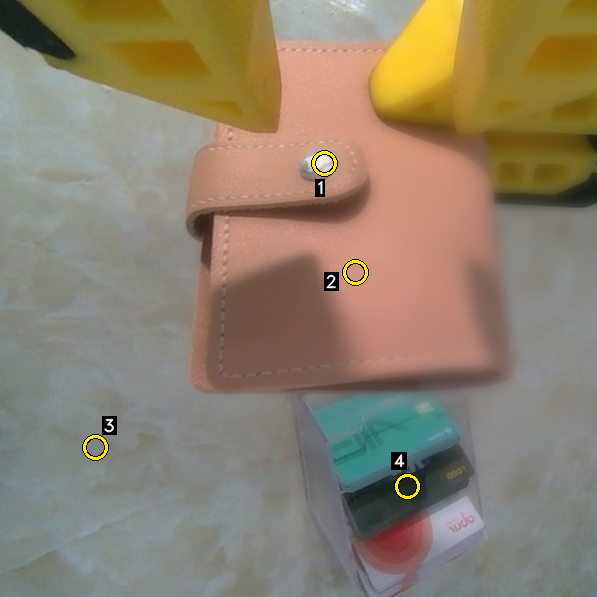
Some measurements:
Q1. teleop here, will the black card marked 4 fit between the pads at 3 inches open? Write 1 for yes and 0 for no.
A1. 1

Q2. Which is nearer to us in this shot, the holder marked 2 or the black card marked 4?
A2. The holder.

